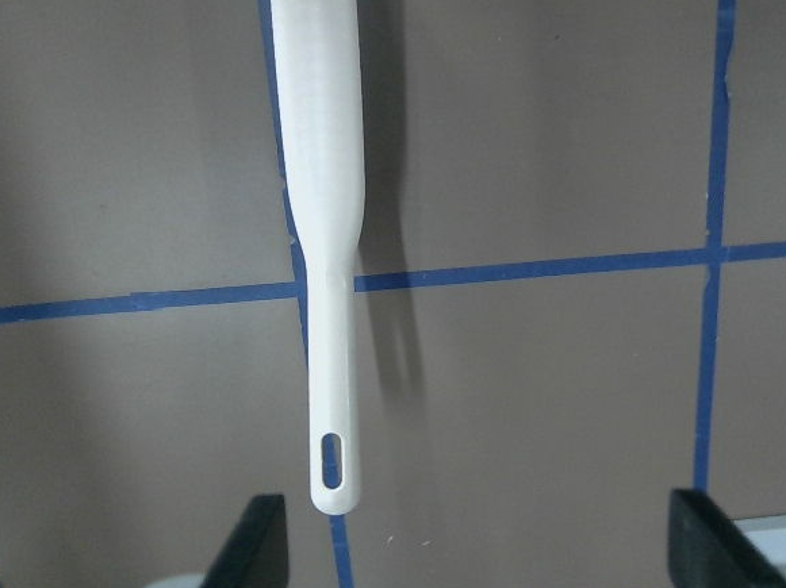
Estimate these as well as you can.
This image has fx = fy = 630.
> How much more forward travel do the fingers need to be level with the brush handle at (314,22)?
13.8cm
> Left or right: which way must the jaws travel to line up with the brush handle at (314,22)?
left
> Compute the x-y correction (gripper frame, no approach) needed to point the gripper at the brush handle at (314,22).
left: 6.4cm, then up: 16.3cm
